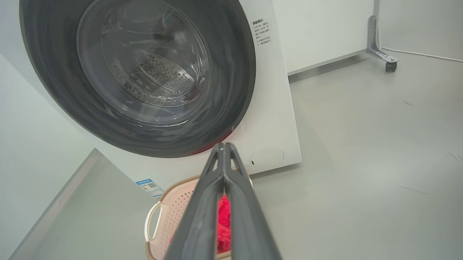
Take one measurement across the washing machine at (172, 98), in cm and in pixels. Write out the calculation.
Actual size ≈ 62.7 cm
Opposite edges: (45, 98), (291, 98)
Size in the image = 291 − 45 = 246 px
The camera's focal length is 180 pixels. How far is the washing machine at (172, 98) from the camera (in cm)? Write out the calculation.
Distance from the camera = focal length × actual size / size in the image = 180 × 62.7 / 246 = 45.9 cm
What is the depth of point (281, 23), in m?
0.887
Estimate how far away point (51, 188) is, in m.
0.934
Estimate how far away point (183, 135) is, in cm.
49.3
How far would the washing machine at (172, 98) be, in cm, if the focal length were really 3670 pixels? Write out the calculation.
Distance from the camera = focal length × actual size / size in the image = 3670 × 62.7 / 246 = 935.4 cm
